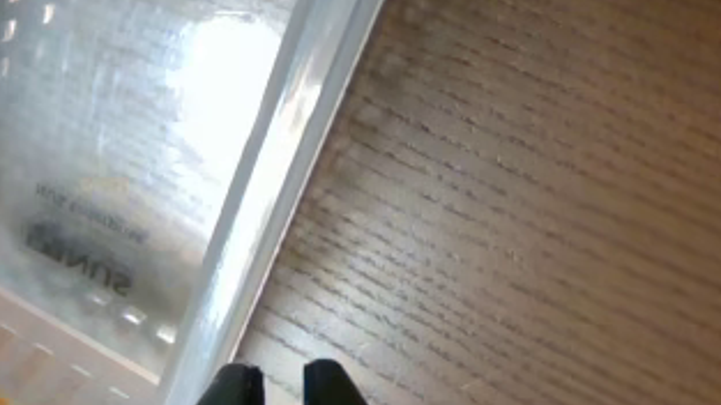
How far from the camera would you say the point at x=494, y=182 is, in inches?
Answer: 7.0 in.
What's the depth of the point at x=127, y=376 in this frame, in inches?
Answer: 9.0 in.
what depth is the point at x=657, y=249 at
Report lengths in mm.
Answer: 175 mm.
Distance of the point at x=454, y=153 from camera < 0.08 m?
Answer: No.
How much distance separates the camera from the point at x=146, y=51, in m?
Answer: 0.182 m.
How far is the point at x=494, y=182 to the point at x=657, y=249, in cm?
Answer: 3.8 cm.
